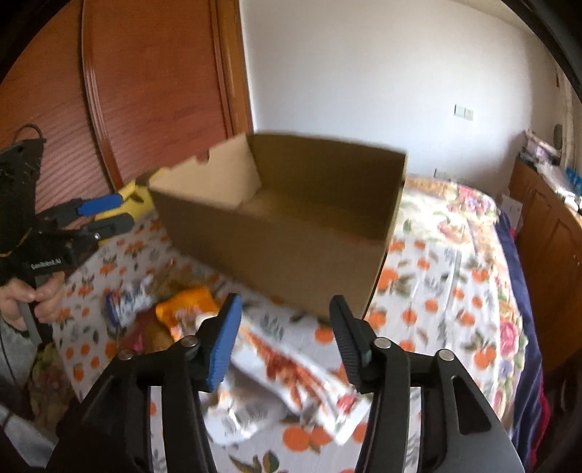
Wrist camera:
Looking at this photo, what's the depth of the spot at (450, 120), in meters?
1.229 meters
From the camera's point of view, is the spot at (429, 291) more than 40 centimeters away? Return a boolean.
false
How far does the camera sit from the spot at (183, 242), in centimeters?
29.8 centimeters
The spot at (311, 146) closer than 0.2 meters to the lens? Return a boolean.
false
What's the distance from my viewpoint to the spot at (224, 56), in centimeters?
85.8 centimeters
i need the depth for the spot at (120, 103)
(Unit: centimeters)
54.1 centimeters
